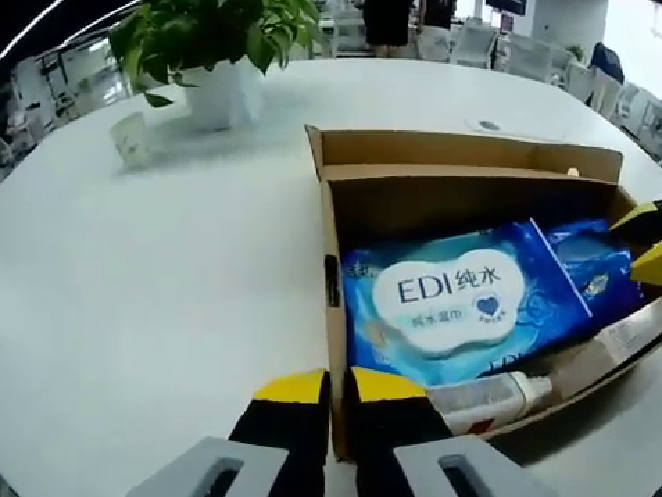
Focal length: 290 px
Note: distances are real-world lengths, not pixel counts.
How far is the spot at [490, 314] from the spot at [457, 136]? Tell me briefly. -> Around 9.2 inches.
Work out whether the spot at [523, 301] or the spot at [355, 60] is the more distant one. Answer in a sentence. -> The spot at [355, 60] is the farther one.
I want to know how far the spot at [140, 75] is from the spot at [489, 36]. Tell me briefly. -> Approximately 109.3 inches.
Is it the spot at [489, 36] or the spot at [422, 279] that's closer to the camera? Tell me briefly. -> The spot at [422, 279], I think.
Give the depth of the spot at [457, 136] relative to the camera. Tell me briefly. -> Roughly 12.3 inches.
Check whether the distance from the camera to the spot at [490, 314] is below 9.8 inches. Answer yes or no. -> yes
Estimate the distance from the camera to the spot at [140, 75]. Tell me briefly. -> 13.7 inches or so.
